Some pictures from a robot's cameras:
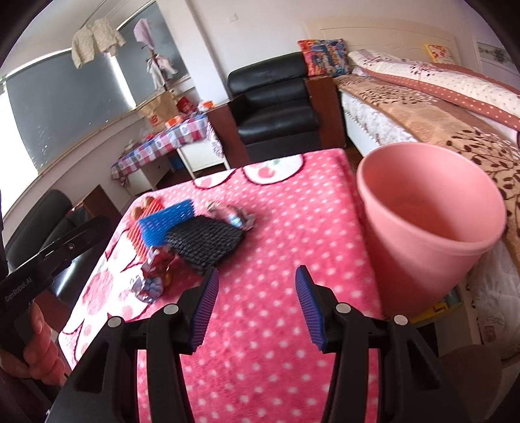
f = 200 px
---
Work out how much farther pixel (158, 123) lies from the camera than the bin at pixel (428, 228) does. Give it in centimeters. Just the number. 133.9
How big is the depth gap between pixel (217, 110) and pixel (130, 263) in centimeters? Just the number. 91.3
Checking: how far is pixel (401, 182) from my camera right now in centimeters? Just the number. 27.6
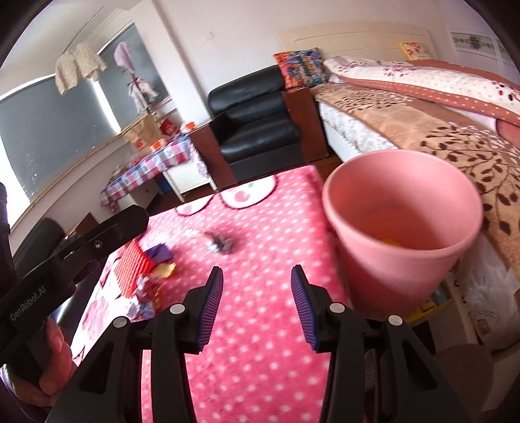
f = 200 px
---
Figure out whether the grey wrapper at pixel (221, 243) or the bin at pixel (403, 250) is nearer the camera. bin
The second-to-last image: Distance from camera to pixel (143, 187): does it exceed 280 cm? No.
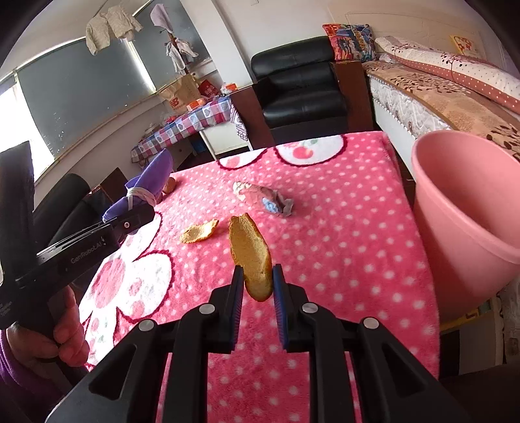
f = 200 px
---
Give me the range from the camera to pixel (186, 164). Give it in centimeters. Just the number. 203.2
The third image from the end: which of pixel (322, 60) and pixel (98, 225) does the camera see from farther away pixel (322, 60)
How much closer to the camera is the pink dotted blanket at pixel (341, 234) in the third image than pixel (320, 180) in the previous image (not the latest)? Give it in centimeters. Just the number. 16.5
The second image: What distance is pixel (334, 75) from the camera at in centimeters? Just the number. 120.9
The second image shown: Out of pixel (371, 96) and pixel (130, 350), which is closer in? pixel (130, 350)
